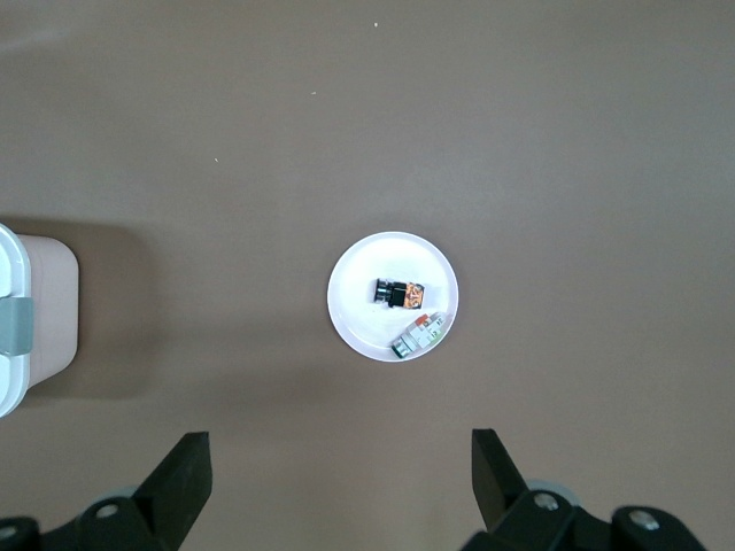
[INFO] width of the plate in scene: 7.3 inches
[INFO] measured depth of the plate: 25.3 inches
